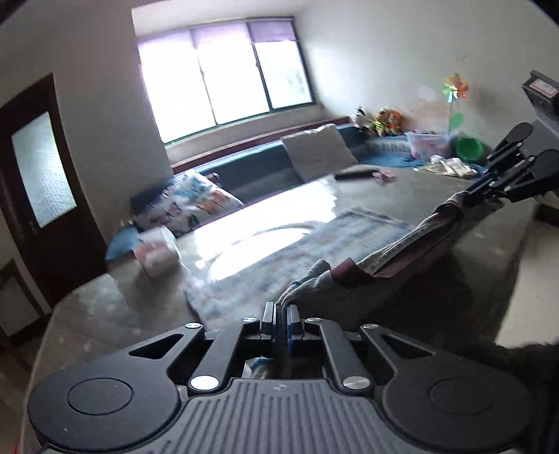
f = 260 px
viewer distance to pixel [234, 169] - 2.07 m
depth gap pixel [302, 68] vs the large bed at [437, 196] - 2.38 m
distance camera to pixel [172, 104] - 2.40 m
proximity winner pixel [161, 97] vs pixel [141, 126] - pixel [141, 126]
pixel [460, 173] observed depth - 1.43 m
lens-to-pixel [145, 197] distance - 1.80 m
